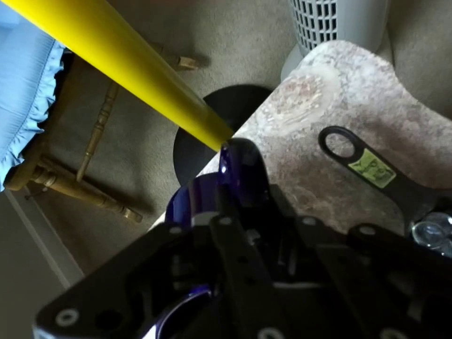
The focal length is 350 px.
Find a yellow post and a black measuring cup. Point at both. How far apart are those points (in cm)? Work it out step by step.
Yellow post: at (83, 22), depth ≈ 32.3 cm
Black measuring cup: at (419, 200), depth ≈ 22.2 cm
Gap across the image ≈ 29.1 cm
Depth gap = 32.3 - 22.2 = 10.1 cm
Straight-line distance = √(gap across the image² + depth gap²) = √(29.1² + 10.1²) = 30.8 cm
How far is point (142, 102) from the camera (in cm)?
105.7
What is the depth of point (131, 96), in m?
1.080
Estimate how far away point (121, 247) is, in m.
1.004
